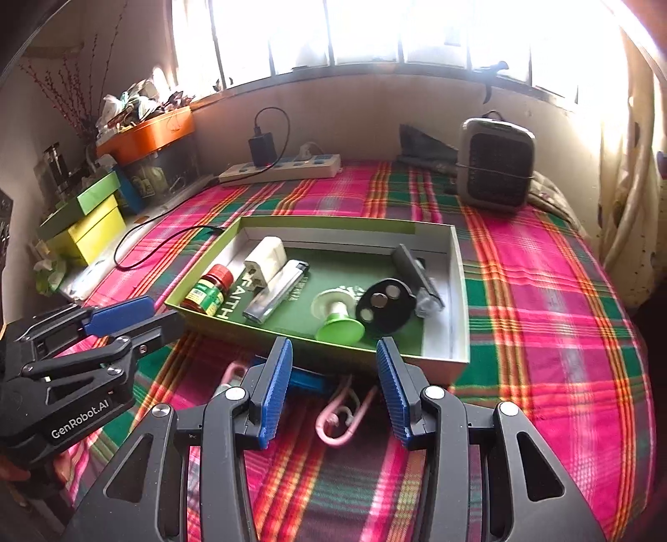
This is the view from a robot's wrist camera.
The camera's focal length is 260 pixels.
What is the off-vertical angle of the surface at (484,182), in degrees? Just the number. 4
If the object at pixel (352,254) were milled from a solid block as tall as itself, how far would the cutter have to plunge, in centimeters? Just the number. 3
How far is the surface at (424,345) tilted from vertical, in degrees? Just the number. 89
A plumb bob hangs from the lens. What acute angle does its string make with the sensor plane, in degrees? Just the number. 41
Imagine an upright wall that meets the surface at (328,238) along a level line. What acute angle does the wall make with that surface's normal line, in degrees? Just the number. 74
